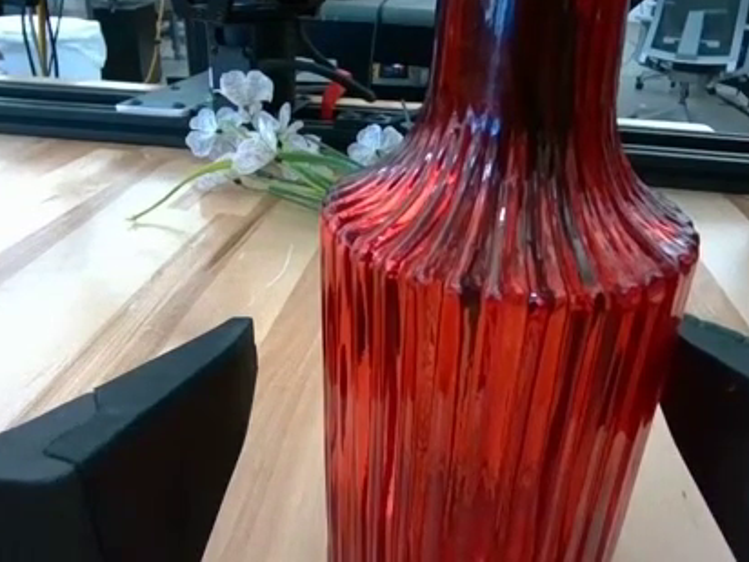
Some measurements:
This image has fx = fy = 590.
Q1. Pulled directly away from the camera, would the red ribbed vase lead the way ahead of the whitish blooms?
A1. no

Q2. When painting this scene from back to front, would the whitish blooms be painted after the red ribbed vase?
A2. no

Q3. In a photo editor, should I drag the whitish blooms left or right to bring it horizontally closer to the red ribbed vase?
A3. right

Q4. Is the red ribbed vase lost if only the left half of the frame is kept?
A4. yes

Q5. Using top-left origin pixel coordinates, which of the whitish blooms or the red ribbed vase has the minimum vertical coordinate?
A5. the whitish blooms

